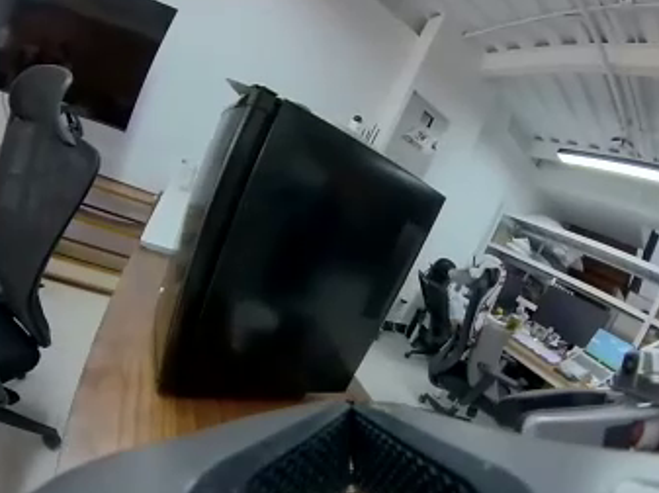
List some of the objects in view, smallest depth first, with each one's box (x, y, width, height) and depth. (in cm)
- black mini fridge: [154, 86, 290, 313]; 41.8 cm
- laptop: [559, 329, 77, 56]; 168.7 cm
- computer monitor: [585, 329, 51, 43]; 170.8 cm
- computer monitor: [534, 288, 74, 58]; 213.9 cm
- black office chair: [405, 258, 49, 100]; 259.8 cm
- computer monitor: [495, 268, 31, 45]; 316.3 cm

